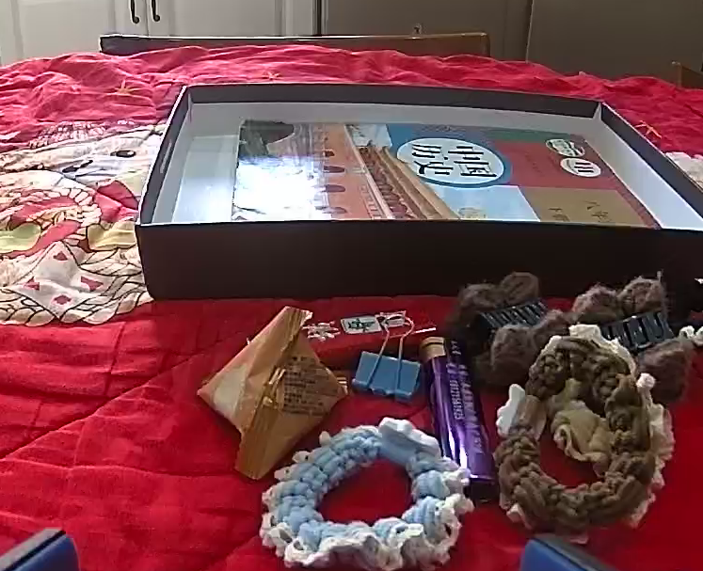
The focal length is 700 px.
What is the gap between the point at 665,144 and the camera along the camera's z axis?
1.821ft

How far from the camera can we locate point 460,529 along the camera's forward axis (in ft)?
0.723

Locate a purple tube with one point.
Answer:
[461, 420]

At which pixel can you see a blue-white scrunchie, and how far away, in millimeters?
(362, 496), 233 millimeters

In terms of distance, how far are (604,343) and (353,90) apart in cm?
31.5

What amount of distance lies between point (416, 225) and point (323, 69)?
379 mm

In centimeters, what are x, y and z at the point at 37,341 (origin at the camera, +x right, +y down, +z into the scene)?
(-14.3, 2.3, 29.6)

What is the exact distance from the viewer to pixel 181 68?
25.90 inches

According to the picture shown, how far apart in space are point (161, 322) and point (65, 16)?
5.754 feet

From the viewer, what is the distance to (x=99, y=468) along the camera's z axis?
0.236 meters

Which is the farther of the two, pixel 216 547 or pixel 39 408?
pixel 39 408

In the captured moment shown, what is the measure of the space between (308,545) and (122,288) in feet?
0.614

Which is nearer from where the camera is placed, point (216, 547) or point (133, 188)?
point (216, 547)

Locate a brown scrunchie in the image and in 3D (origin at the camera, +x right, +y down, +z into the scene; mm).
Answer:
(588, 439), at (88, 55, 243)

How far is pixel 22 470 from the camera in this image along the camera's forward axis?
0.233 m

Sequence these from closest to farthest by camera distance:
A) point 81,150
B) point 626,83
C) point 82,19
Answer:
point 81,150 < point 626,83 < point 82,19

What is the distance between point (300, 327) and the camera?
0.243 m

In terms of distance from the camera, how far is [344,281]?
33.2 centimetres

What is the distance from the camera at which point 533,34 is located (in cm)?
147.4

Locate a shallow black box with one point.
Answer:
(428, 261)

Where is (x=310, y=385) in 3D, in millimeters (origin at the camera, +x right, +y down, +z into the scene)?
(-15, 35, 248)
